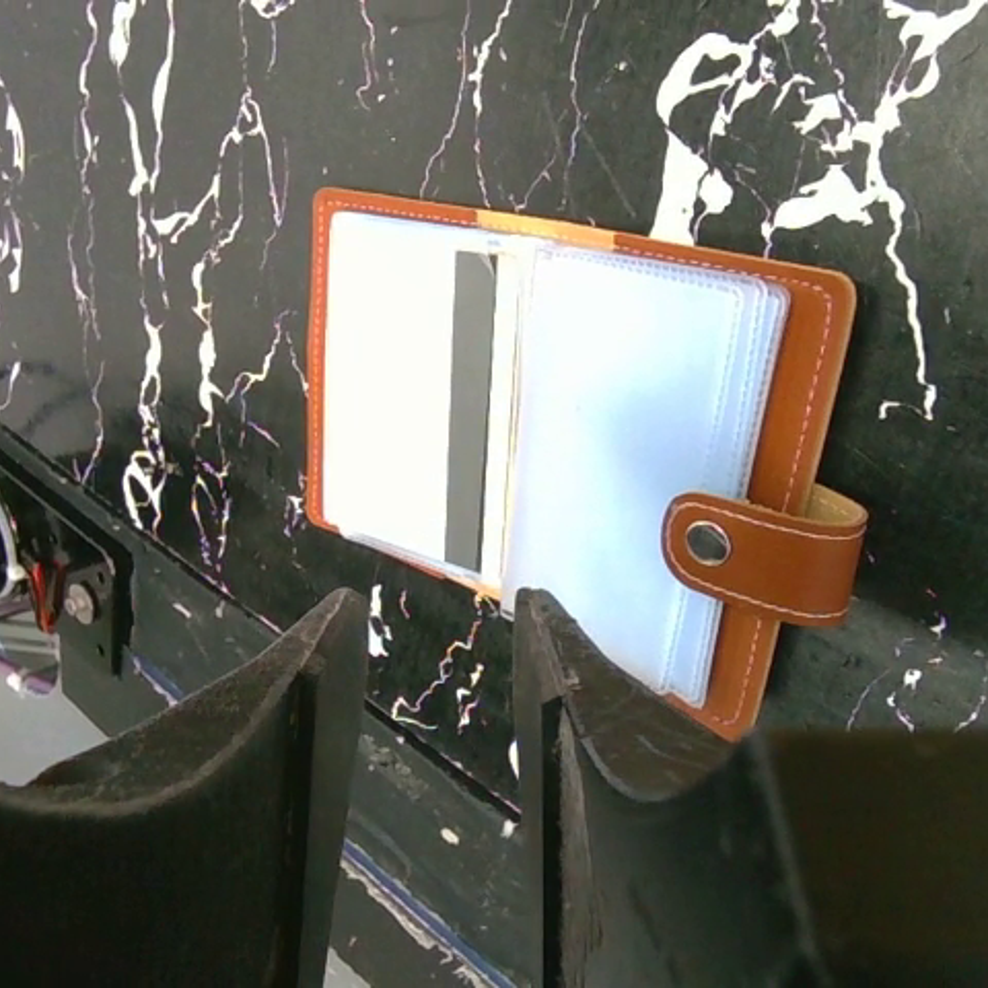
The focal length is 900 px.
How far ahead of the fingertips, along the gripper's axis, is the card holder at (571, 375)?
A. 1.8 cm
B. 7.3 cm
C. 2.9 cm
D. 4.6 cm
B. 7.3 cm
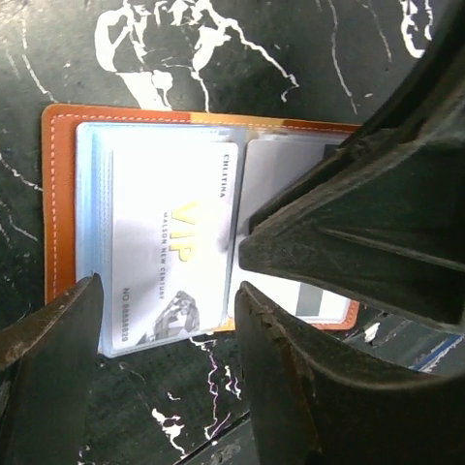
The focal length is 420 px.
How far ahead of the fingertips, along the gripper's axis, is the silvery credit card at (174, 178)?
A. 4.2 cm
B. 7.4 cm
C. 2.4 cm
A. 4.2 cm
